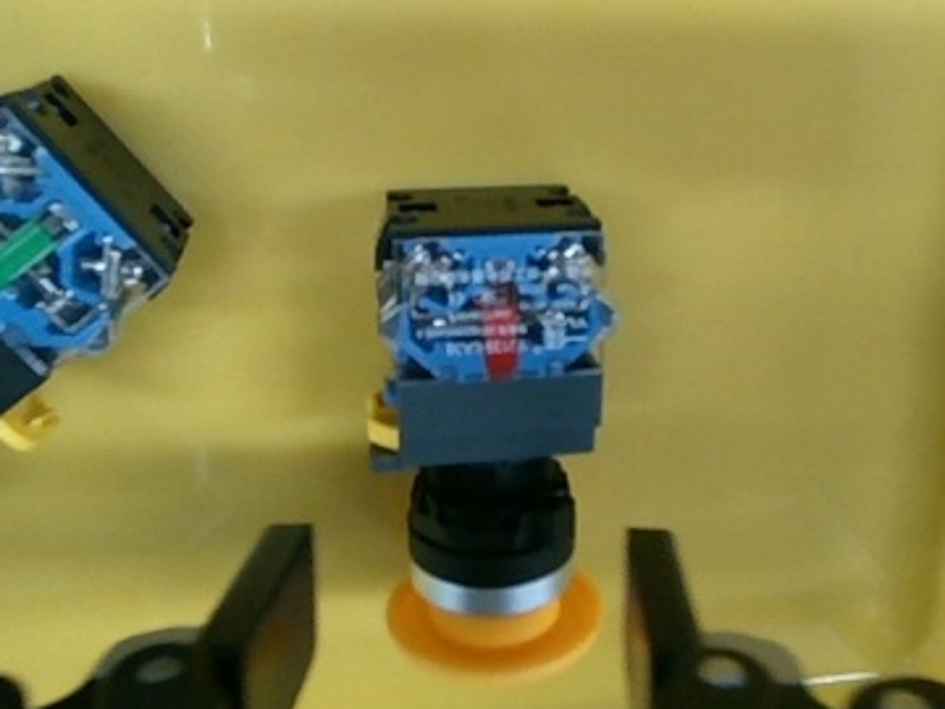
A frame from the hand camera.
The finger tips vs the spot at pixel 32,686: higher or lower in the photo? higher
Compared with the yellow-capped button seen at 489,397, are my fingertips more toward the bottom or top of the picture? bottom
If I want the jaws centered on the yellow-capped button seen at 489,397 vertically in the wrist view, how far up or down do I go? 3.1 centimetres up
